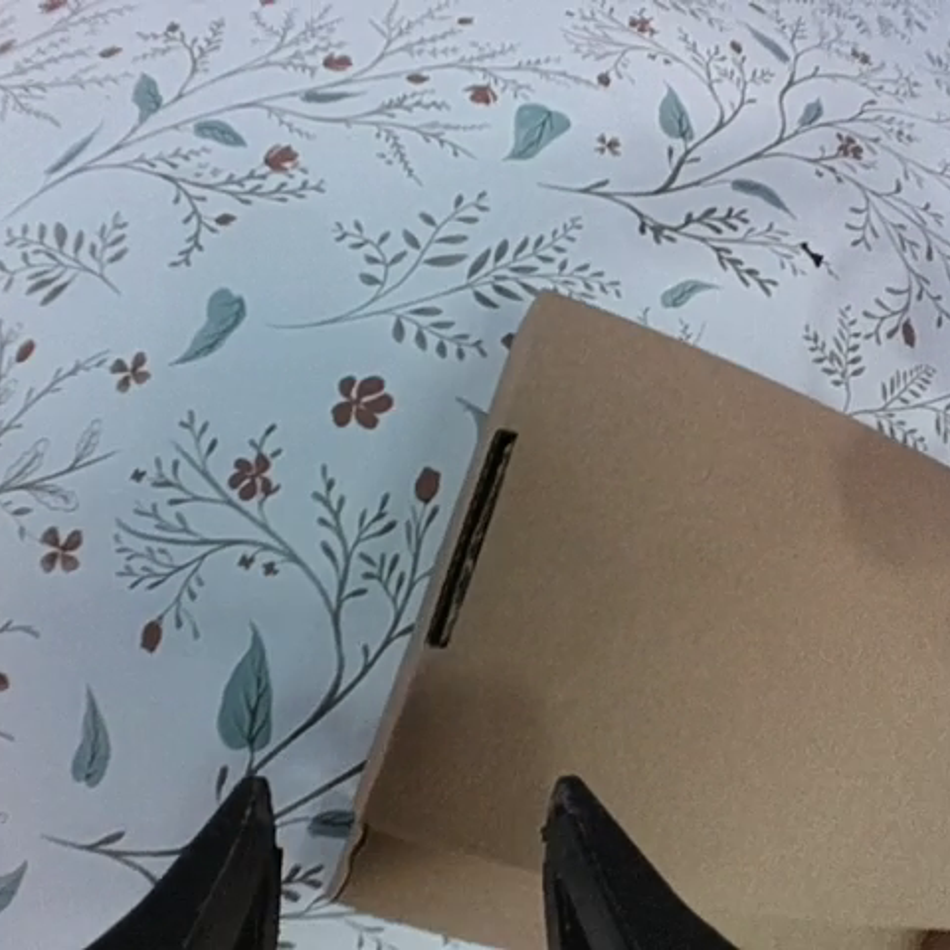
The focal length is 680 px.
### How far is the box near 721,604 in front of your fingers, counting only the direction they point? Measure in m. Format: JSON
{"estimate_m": 0.05}

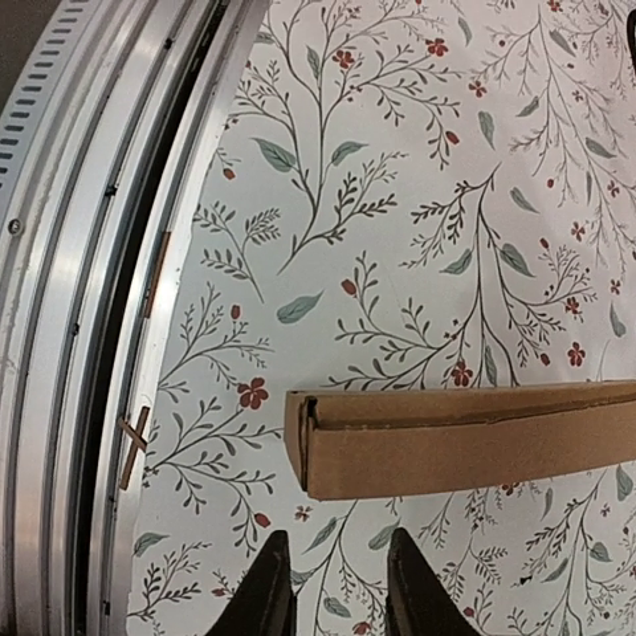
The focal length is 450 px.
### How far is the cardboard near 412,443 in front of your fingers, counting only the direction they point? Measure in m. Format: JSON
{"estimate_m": 0.03}

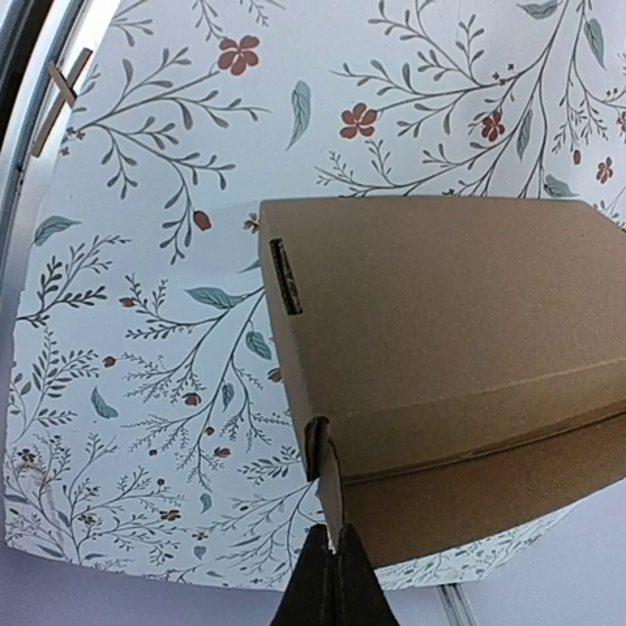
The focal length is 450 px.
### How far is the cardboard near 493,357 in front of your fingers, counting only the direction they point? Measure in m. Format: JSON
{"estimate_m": 0.04}

